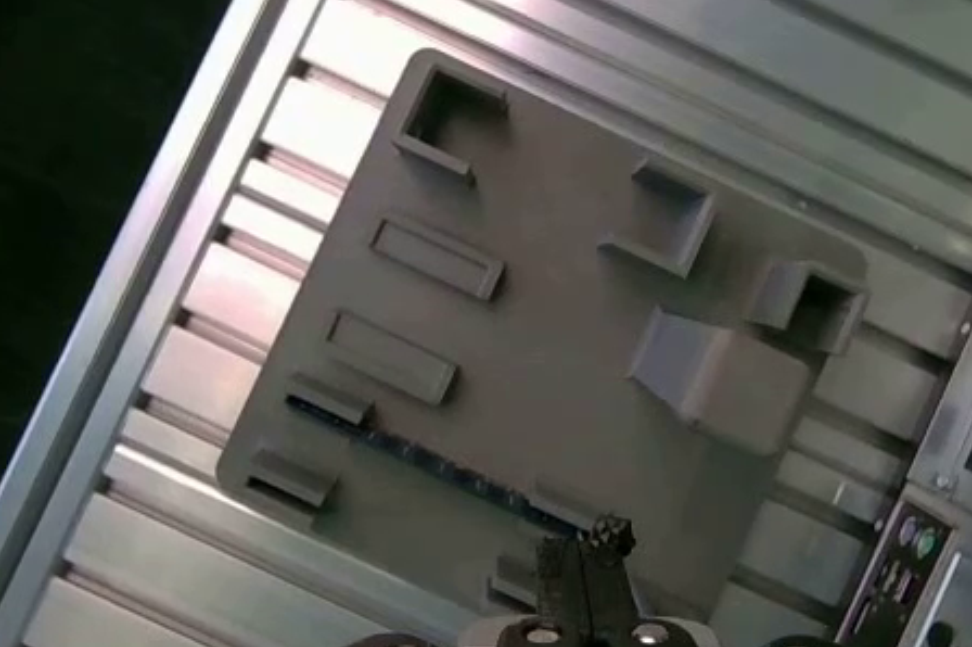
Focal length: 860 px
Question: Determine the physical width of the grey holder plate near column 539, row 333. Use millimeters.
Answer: 214mm.

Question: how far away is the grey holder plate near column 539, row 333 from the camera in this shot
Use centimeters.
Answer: 36.6cm.

